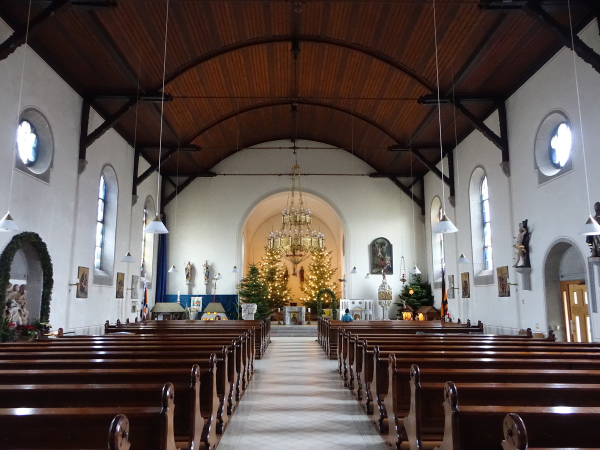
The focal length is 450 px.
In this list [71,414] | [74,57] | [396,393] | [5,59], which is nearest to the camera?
[71,414]

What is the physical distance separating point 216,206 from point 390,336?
12.3 meters

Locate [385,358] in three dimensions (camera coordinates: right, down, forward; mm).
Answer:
(874, 1371, 4645)

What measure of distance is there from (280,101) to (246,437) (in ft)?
38.7

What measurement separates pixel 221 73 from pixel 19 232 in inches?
245

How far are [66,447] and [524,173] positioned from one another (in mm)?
10103

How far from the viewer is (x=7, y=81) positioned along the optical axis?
7.74 m

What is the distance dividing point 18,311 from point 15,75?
420cm

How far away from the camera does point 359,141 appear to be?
55.9ft

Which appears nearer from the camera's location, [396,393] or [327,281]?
[396,393]

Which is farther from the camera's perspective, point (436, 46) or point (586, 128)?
point (436, 46)

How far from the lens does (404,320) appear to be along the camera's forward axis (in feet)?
46.6

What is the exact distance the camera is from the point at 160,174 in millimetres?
17531

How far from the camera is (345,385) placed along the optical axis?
6945 mm

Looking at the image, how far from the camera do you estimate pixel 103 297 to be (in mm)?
11984

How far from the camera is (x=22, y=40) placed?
7.27 m

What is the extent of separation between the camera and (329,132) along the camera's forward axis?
56.6 ft

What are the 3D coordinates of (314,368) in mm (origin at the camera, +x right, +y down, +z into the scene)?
(281, 2738, 8633)

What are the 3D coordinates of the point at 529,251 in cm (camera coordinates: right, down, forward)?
(498, 57, 985)

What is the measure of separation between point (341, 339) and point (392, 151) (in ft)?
29.3

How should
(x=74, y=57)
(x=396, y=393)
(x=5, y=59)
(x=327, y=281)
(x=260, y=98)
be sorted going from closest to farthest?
1. (x=396, y=393)
2. (x=5, y=59)
3. (x=74, y=57)
4. (x=260, y=98)
5. (x=327, y=281)

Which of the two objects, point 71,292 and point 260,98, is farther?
point 260,98

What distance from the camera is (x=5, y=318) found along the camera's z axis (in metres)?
7.76
